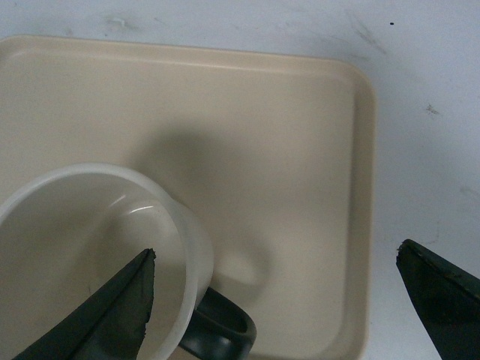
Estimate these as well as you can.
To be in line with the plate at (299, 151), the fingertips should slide 3.5 cm right.
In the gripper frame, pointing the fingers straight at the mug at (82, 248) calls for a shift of 10.7 cm left and 5.9 cm down.
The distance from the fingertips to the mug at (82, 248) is 13.8 cm.
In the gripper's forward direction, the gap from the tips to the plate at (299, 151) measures 12.4 cm.
